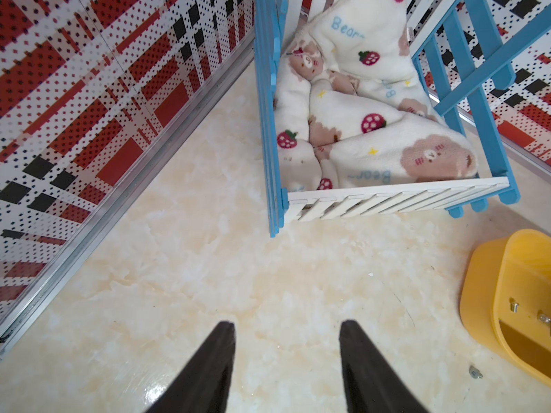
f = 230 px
I want to know how far pixel [377, 373] is from the camera. (in millimetres)

66 millimeters

At what distance from the camera does pixel [208, 128] appear, in millimetres?

349 millimeters

Please tell me the depth of pixel [203, 394] as seen from the camera. (in millimetres)

66 millimeters

Could you check if pixel [142, 66] is closer to the camera than 200 millimeters? Return a boolean.

false

Depth to pixel [378, 147], please. (in millimetres)

288 millimeters

If I'm looking through this camera, how far away is pixel [341, 255], in millimetres?

327 millimeters

Using depth, how far is pixel [208, 128] from pixel [142, 66], in millimetres?

101 millimeters

What's the straight distance from pixel [341, 255] over to pixel [203, 394], in millimetres?

285 millimeters

